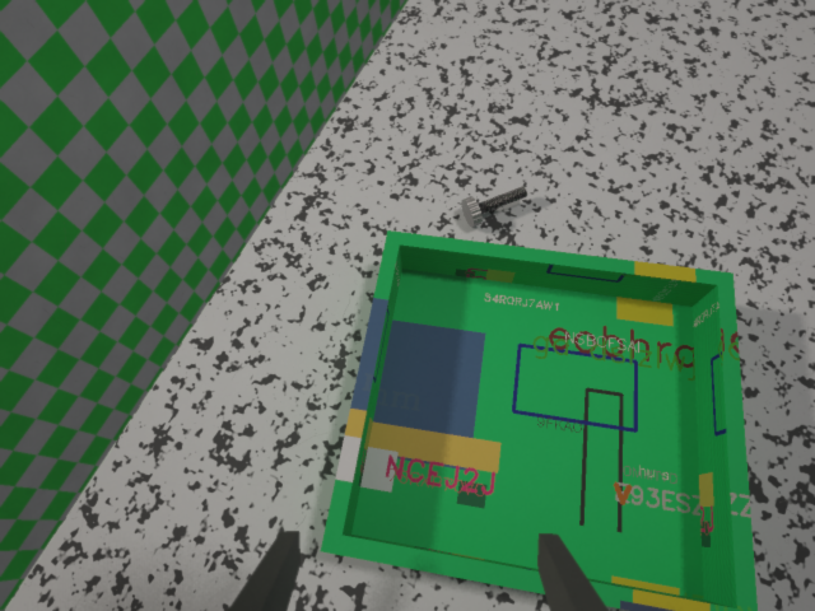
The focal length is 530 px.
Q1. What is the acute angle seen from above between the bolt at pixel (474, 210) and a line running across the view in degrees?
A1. 22

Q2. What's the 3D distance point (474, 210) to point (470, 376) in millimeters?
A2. 80

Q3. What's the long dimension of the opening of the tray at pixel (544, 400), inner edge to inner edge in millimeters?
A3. 132

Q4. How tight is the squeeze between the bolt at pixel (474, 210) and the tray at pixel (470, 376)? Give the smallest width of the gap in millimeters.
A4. 22

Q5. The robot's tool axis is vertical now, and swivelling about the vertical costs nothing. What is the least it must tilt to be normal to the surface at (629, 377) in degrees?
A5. 0

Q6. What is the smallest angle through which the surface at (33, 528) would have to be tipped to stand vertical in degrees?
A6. 0

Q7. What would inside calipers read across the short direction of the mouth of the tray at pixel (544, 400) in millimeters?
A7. 117

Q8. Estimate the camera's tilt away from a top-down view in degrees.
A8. 23

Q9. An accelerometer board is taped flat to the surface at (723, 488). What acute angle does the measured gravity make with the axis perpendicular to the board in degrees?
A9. 89

